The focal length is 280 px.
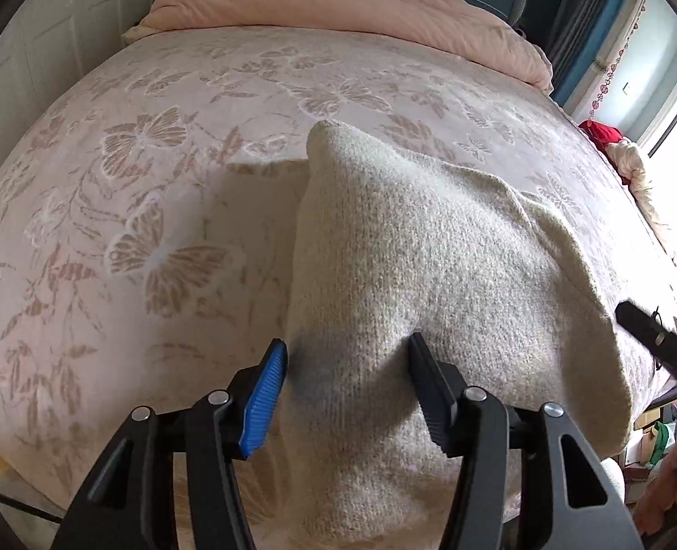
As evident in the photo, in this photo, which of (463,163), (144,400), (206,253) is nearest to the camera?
(144,400)

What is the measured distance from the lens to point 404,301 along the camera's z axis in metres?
0.120

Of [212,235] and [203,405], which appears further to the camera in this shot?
[212,235]

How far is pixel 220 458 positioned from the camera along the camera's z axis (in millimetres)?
51

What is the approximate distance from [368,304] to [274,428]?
0.298 feet

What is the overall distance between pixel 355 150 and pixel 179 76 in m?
0.400

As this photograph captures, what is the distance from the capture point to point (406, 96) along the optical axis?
0.379 metres

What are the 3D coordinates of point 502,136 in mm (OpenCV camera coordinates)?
(293, -248, 394)

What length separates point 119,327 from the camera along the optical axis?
0.467ft

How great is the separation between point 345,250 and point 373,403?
0.069 meters

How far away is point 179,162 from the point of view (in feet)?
0.732

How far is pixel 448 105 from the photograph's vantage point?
401 millimetres

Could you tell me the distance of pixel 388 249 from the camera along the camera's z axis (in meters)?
0.130

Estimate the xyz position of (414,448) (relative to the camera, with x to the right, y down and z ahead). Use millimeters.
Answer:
(30, 69, 92)

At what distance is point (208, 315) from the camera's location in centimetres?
16.3

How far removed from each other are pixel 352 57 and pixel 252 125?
359mm

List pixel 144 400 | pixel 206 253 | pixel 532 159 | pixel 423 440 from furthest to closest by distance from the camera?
pixel 532 159 > pixel 206 253 > pixel 144 400 > pixel 423 440

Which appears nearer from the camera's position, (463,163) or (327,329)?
(327,329)

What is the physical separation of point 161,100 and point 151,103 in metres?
0.016

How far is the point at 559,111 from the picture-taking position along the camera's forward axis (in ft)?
2.527

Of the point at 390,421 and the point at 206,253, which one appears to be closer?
the point at 390,421

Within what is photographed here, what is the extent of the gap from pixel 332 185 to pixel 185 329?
0.410 ft

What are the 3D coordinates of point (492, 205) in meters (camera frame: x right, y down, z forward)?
(0.112, -0.050, 0.177)
